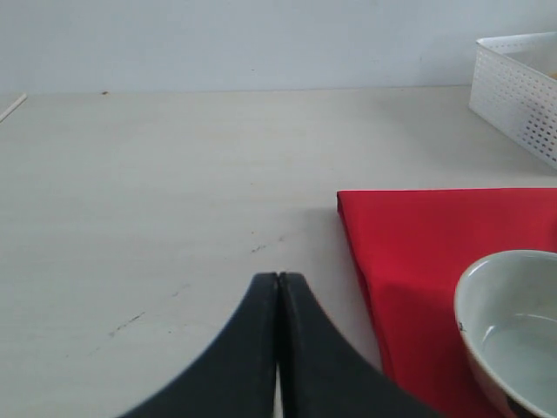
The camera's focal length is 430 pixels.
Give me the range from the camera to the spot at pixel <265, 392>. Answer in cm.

6.6cm

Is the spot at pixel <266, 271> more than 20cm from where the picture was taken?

yes

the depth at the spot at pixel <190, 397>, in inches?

2.4in

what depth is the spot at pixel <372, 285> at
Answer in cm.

31.6cm

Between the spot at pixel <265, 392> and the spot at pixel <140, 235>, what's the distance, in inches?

13.8in

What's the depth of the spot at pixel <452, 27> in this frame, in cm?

61.2cm

